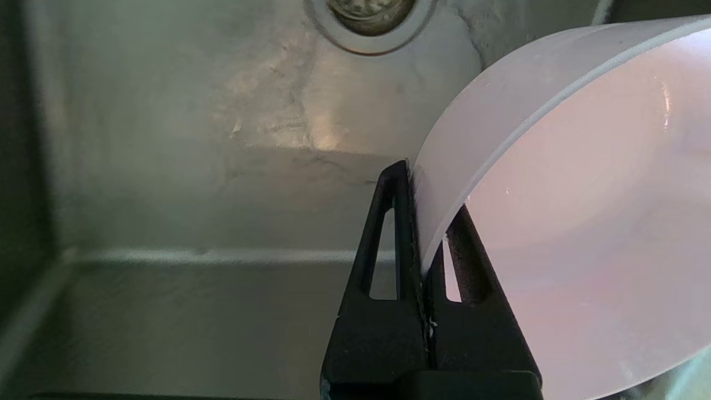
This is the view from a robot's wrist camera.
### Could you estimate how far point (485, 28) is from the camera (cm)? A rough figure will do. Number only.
36

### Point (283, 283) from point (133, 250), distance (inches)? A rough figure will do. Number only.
5

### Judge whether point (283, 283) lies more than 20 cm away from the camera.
yes

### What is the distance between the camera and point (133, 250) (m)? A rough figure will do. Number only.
0.37

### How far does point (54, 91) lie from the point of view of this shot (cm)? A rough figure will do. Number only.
31

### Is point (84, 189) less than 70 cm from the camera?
yes

